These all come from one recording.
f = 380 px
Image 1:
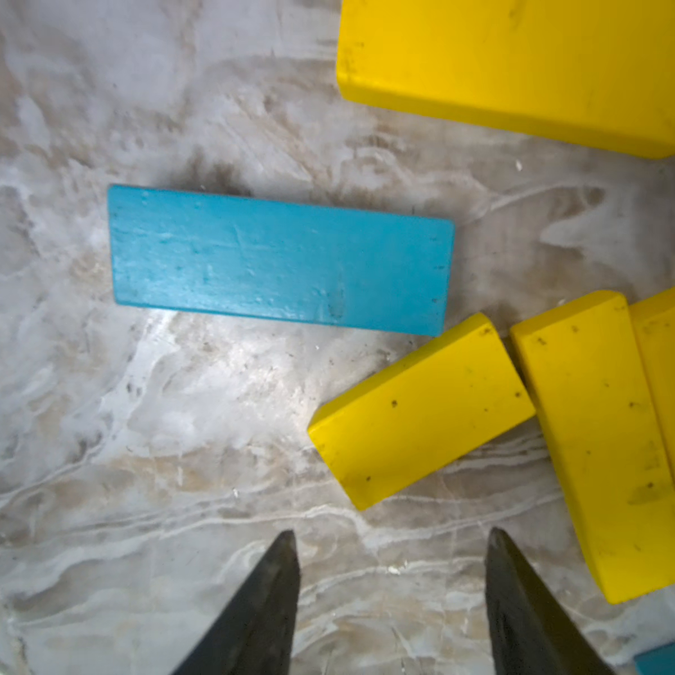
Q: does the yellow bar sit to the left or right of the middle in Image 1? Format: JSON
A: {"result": "right"}
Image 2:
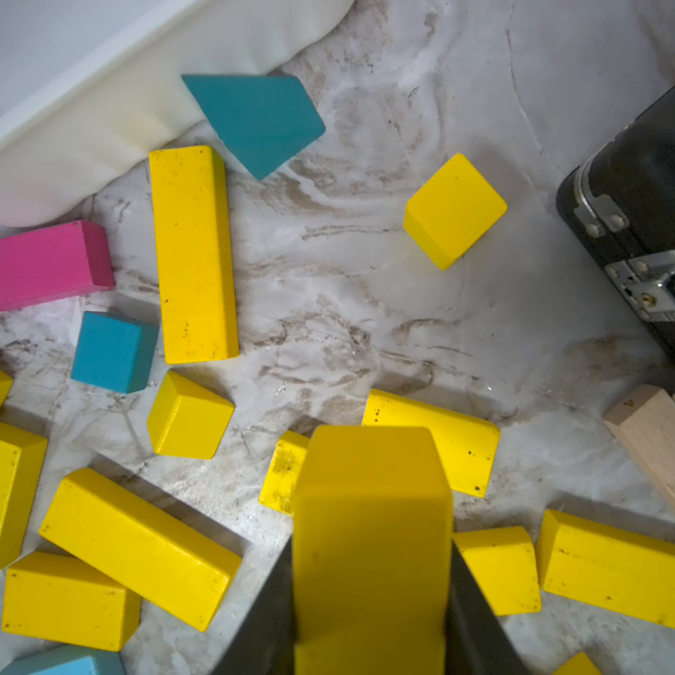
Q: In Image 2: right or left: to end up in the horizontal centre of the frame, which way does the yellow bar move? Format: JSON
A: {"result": "right"}
